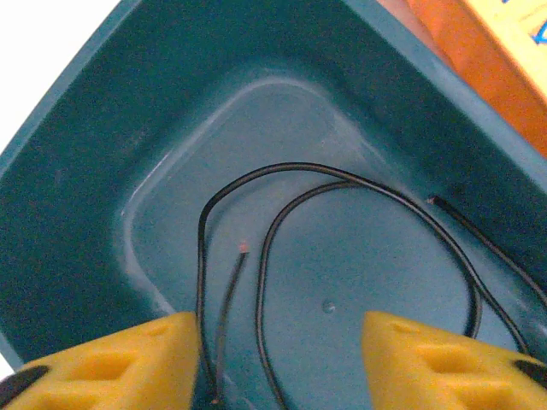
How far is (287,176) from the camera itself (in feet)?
0.51

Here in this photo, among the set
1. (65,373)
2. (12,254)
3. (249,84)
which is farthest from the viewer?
(249,84)

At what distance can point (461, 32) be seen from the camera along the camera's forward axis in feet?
0.34

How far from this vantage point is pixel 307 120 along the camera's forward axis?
0.494ft

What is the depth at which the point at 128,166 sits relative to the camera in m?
0.15

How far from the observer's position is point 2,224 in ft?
0.39

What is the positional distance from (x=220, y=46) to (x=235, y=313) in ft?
0.39

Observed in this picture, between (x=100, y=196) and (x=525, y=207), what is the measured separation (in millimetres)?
159

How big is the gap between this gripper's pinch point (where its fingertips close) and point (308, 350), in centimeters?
7.6

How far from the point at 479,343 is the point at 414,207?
0.08 metres

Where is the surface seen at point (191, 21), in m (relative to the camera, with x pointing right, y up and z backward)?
(-0.027, 0.061, -0.111)

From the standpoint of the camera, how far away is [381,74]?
0.10m

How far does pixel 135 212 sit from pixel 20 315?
0.06 m

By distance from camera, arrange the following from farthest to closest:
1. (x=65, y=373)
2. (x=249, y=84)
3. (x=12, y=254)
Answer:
1. (x=249, y=84)
2. (x=12, y=254)
3. (x=65, y=373)

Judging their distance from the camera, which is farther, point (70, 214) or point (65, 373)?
point (70, 214)

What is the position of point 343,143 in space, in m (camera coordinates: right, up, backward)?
(0.030, 0.027, -0.148)

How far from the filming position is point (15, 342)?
0.12 meters

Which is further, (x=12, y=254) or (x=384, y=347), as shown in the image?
(x=12, y=254)

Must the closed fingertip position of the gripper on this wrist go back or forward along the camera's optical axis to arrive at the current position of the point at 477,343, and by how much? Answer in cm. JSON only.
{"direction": "back", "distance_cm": 2.3}

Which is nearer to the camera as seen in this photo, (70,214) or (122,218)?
(70,214)

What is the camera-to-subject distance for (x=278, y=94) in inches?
5.99

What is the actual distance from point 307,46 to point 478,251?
0.11 m

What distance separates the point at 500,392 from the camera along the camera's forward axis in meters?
0.06

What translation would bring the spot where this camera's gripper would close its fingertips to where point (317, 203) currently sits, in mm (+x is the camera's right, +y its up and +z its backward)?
(18, 35, -60)

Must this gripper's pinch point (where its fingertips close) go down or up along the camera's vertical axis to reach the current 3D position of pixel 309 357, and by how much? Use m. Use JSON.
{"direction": "down", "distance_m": 0.038}

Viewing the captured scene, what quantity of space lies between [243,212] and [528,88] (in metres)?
0.12

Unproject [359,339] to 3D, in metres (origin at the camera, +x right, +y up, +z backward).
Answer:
(0.039, -0.062, -0.154)
